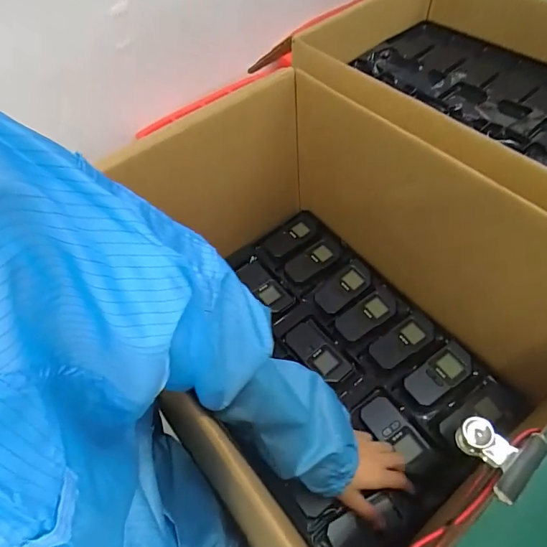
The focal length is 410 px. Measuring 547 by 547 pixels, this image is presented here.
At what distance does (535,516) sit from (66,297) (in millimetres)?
289

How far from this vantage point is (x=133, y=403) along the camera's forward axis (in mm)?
242

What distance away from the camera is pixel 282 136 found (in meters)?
0.550

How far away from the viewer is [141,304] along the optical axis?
192 mm

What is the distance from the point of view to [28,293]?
6.35 inches

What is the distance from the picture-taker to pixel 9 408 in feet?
0.492

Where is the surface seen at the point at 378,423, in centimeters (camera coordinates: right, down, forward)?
(15.1, 21.4, 58.1)

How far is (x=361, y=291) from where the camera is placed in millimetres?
708

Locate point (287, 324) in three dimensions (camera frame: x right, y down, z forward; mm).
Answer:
(24, 87, 690)

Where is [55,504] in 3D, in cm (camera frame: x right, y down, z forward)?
(-9.3, 9.8, 17.2)

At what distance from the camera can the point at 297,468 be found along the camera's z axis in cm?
43.5

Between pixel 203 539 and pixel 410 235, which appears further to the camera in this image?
pixel 410 235

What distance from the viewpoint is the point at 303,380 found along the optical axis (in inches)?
18.55

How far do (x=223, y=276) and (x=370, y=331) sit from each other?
412 mm

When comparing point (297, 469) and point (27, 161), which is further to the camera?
point (297, 469)

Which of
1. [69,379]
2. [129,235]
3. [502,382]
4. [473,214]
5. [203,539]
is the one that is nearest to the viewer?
[129,235]

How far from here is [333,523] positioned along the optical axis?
0.519 metres

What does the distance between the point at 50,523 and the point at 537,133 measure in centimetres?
77.7

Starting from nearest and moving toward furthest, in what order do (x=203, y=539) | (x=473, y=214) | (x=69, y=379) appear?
1. (x=69, y=379)
2. (x=203, y=539)
3. (x=473, y=214)

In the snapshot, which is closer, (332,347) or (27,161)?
(27,161)

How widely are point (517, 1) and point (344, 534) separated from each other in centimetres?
101.7

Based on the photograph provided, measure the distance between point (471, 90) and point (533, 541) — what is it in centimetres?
69.6

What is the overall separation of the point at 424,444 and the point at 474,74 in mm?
665
